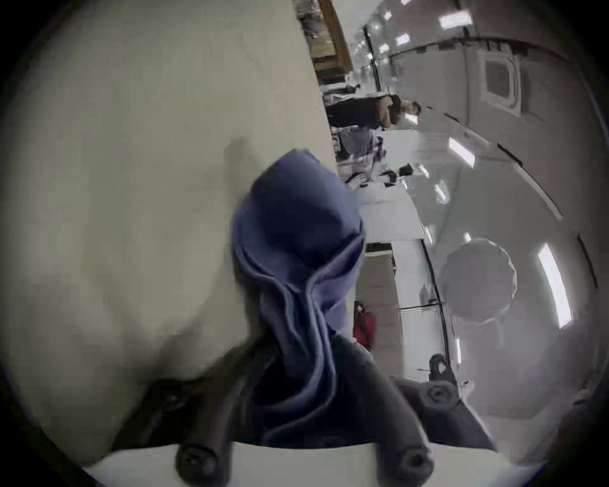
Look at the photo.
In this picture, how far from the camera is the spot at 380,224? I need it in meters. Close to 3.216m.
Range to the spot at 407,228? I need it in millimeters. I'd say 2967mm.
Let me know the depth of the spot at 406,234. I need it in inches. The spot at 406,234 sits about 114.5in away.
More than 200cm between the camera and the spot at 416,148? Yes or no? Yes.
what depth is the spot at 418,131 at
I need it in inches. Estimated at 168.9in.
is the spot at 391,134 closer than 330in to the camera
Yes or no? Yes.
